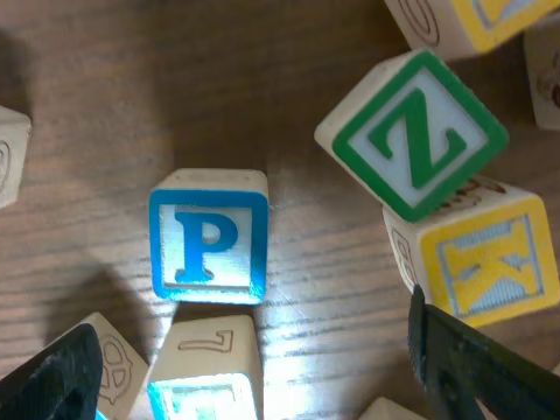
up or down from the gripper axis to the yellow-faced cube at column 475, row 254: Up.
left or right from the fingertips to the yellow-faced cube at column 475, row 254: Right.
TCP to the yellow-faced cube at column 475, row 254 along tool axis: 0.007 m.
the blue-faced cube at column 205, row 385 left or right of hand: Left.
